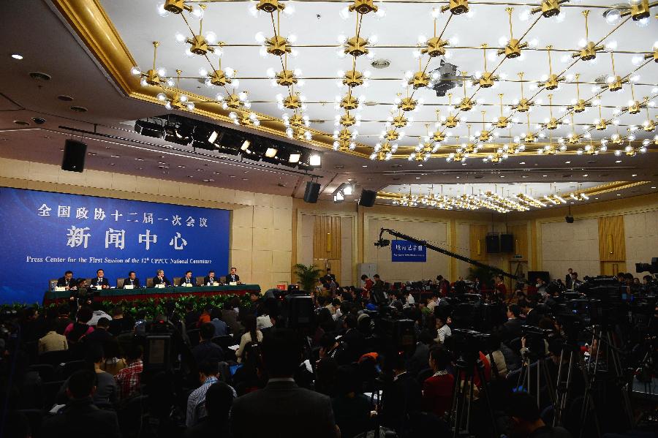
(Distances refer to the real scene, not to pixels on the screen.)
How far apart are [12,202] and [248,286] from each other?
6189 millimetres

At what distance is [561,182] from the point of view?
1327cm

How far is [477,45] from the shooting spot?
5516 millimetres

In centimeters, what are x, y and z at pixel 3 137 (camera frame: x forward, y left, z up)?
(878, 663, 165)

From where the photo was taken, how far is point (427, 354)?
4.61 meters

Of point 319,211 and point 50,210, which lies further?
point 319,211

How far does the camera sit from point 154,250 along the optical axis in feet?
42.0

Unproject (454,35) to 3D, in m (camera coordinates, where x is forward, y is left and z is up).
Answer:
(5.25, -1.53, 2.23)

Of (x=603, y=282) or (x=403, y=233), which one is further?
(x=403, y=233)

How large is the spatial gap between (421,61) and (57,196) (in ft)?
33.1

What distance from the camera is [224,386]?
2314mm

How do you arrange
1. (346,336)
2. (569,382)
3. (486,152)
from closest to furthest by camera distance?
(569,382) < (346,336) < (486,152)

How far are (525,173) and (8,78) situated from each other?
11.1 m

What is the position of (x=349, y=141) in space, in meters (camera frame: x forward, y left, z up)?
(8.85, -0.43, 1.59)

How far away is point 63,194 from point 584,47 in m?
11.9

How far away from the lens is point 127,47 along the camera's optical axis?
5.54 metres

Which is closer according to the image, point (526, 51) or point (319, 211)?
point (526, 51)

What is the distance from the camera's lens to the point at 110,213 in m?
12.1

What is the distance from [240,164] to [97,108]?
13.6ft

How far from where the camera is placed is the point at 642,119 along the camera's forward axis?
8016 millimetres

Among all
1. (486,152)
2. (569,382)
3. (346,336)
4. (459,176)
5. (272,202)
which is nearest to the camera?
(569,382)

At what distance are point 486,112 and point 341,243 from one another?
33.5ft

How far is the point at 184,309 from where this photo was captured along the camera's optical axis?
9.94 metres
